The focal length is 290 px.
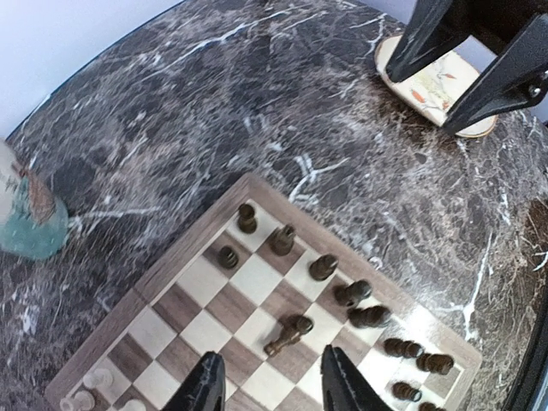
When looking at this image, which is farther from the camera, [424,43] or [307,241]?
[307,241]

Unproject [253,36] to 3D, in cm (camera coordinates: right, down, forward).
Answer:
(-2.0, -24.8, 38.0)

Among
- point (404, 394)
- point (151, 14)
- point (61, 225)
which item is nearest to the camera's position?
point (404, 394)

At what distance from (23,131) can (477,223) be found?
1.964 ft

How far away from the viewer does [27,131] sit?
0.31 m

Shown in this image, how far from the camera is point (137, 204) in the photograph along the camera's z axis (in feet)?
0.89

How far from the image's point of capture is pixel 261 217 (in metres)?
0.24

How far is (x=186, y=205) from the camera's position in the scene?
27.3 cm

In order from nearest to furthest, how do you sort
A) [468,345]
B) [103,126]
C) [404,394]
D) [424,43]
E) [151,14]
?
[424,43], [404,394], [468,345], [103,126], [151,14]

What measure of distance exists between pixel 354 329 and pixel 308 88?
274 mm

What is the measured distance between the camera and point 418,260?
0.26 m

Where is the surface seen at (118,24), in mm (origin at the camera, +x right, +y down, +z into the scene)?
(-247, -304, 383)

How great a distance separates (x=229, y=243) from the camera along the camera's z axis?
9.22 inches

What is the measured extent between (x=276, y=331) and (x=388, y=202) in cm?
16.9

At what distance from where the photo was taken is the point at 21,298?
224mm

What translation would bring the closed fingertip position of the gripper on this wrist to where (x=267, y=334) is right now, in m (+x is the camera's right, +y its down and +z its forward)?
(-0.002, 0.042, 0.115)

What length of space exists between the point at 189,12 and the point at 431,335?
1.805ft

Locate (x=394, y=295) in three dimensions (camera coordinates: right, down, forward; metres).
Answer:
(0.106, 0.074, 0.221)

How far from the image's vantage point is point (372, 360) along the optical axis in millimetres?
200

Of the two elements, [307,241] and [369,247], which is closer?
[307,241]

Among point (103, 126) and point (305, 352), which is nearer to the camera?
point (305, 352)

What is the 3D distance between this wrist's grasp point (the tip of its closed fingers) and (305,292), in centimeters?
13.2

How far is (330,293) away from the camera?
0.22 meters

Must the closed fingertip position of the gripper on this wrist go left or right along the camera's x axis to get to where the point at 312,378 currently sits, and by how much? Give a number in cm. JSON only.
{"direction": "right", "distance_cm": 3.2}

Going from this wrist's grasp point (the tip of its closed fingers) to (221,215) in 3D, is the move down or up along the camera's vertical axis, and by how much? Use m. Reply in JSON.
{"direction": "up", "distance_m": 0.047}

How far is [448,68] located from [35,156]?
0.60m

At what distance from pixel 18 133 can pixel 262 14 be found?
41.7cm
